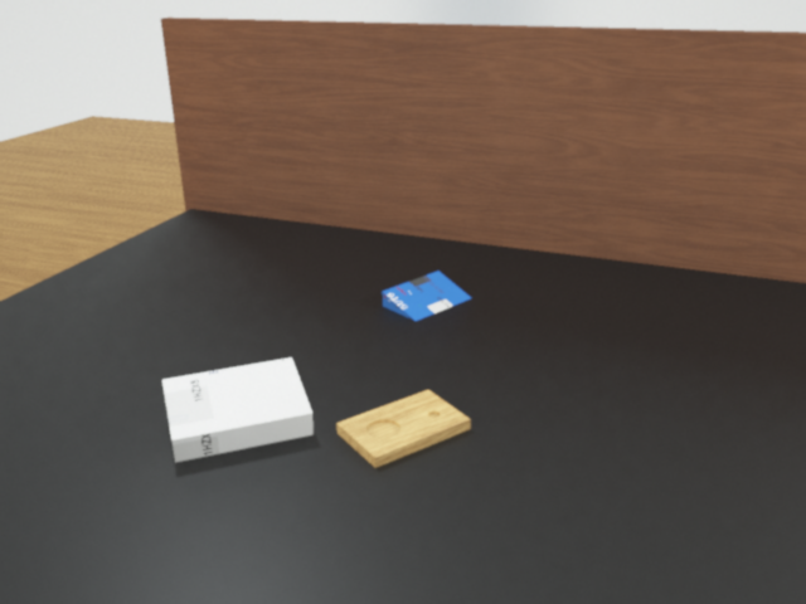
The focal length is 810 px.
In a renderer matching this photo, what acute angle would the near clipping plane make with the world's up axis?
24°
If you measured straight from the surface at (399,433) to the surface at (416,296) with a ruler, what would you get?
30.8 cm
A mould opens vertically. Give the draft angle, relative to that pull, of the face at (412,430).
90°
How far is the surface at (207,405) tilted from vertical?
80°
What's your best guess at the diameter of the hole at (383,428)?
3.2 cm
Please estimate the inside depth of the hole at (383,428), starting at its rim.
0.3 cm
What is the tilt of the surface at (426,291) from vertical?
72°
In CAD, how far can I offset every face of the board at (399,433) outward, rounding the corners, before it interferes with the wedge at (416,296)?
18.2 cm
